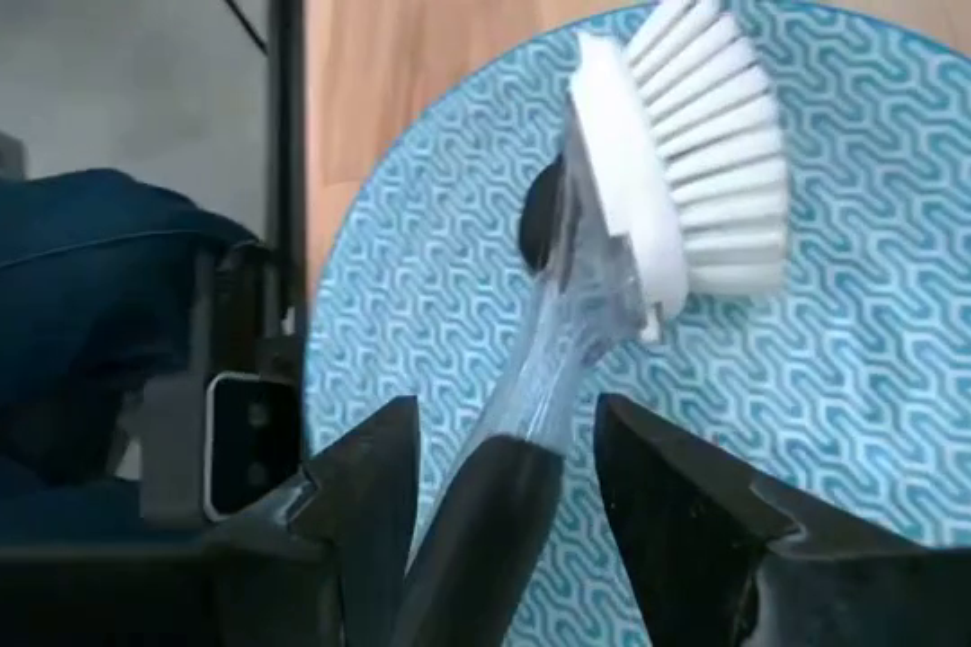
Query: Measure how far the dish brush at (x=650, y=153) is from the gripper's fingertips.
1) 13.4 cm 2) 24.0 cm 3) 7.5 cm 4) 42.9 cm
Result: 3
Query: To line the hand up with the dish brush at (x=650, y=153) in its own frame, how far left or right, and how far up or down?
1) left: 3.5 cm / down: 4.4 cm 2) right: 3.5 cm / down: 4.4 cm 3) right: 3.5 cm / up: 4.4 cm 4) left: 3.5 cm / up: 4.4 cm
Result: 3
